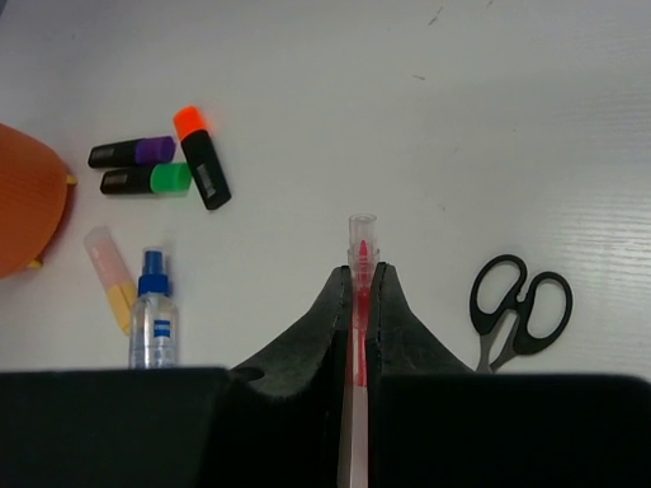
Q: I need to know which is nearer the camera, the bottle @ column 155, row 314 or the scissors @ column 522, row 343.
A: scissors
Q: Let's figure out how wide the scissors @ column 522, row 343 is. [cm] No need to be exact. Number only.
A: 6
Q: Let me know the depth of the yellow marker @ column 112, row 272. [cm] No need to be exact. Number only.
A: 43
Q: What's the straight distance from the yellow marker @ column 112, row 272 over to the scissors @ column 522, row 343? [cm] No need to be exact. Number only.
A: 34
